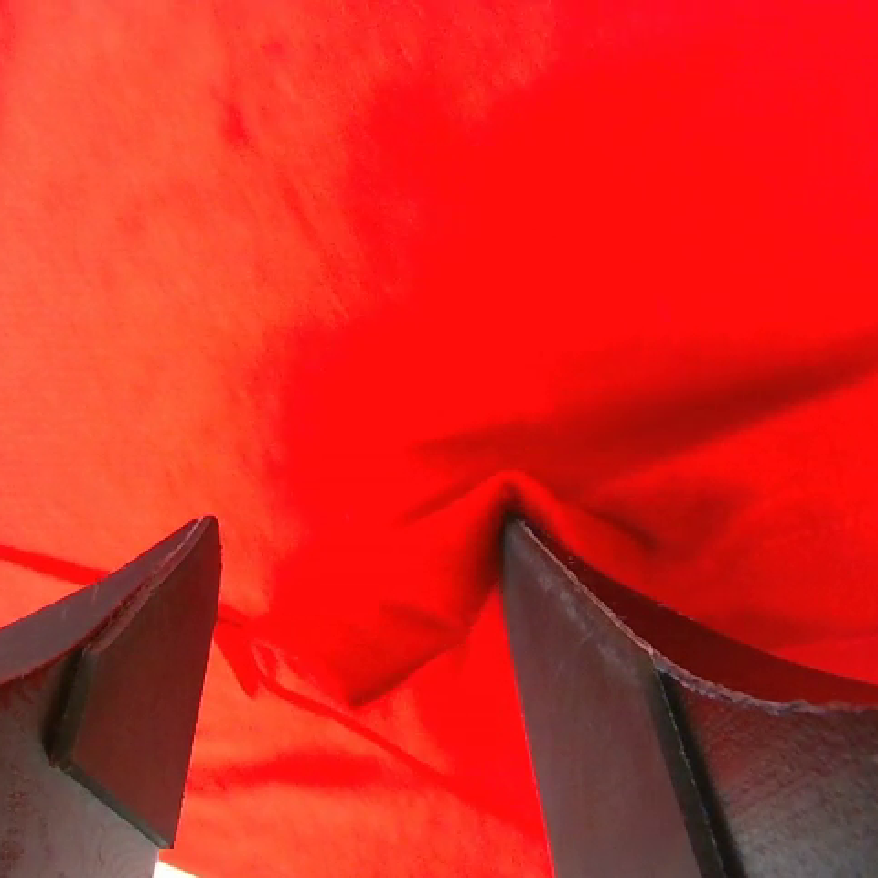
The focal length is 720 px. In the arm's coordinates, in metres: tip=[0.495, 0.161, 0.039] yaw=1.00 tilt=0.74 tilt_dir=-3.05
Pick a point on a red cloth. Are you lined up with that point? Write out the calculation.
Red cloth: pixel (346, 278)
Spot straight below the gripper: (404, 501)
Offset right in the picture ≈ -0.014 m
Offset up in the picture ≈ 0.051 m
Picture right, in the arm's axes = (cos(yaw), sin(yaw)) = (cos(1.00), sin(1.00)) = (0.540, 0.841)
Picture up, in the arm's axes = (-sin(yaw), cos(yaw)) = (-0.841, 0.540)
Move = offset right × picture right + offset up × picture up = -0.014 × (0.540, 0.841) + 0.051 × (-0.841, 0.540) = (-0.050, 0.016) m
Target = tip + move = (0.495, 0.161) + (-0.050, 0.016) = (0.445, 0.177) m
Length of the move = √((-0.050)² + 0.016²) = 0.052 m
Lined up (within 0.02 m)? 0.052 ≥ 0.02, so no
